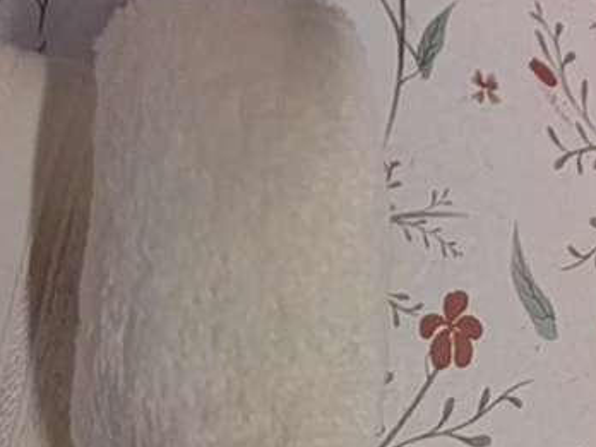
(1) What distance separates the surface at (x=327, y=89) from the camera? Measure in centimeters.
Solution: about 7.8 centimeters
(2) Is the separation between the surface at (x=173, y=91) and the camera under 4 centimeters? (Y/N)
Solution: N
(3) Work out whether the surface at (x=422, y=156) or the surface at (x=327, y=182) is the more distant one.
Solution: the surface at (x=422, y=156)
(4) How far away does the surface at (x=300, y=278) sit from the point where this was shot? Measure in centimeters.
Solution: about 7.4 centimeters
(5) Please estimate how far the surface at (x=327, y=89) lies from the surface at (x=173, y=91). Measure in centimeters.
Solution: about 2.1 centimeters
(6) Along the viewing direction, how far away is the surface at (x=17, y=206)? Measure in centimeters.
Solution: about 8.9 centimeters
(7) What distance is the surface at (x=214, y=166) from the camera at? Measure in centimeters.
Solution: about 7.4 centimeters
